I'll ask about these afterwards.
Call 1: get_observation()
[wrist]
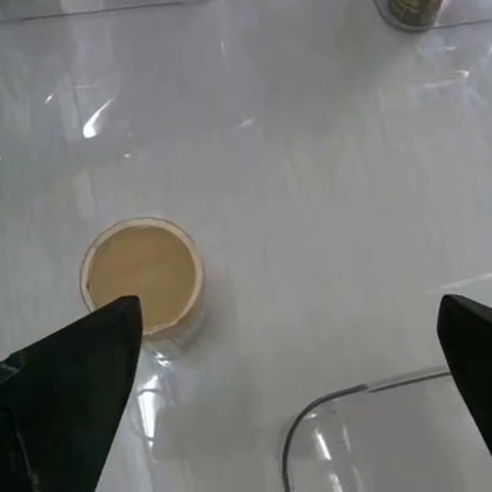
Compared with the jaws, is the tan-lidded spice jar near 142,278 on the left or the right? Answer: Pretty sure it's left.
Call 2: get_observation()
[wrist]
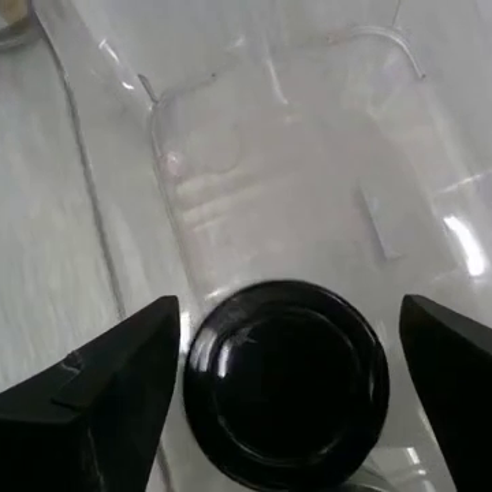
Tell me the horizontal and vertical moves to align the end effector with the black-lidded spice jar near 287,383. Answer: It needs 0.4 centimeters to the left and 0.9 centimeters down.
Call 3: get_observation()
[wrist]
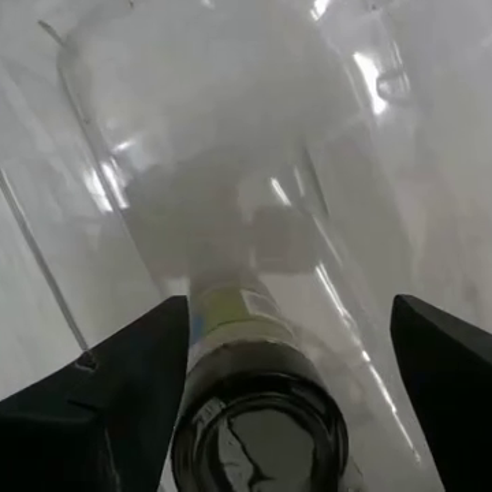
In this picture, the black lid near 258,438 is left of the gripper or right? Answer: Left, that's it.
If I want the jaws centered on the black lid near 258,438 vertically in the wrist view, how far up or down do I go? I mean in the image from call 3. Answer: That's 2.3 centimeters down, gripper frame.
